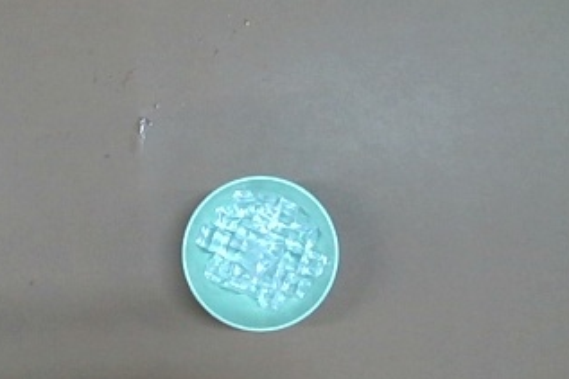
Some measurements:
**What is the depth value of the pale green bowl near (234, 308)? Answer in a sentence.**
The photo places the pale green bowl near (234, 308) at a depth of 62.7 cm.

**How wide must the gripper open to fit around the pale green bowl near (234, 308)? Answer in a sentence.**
In reality, the pale green bowl near (234, 308) is 13.7 cm wide.

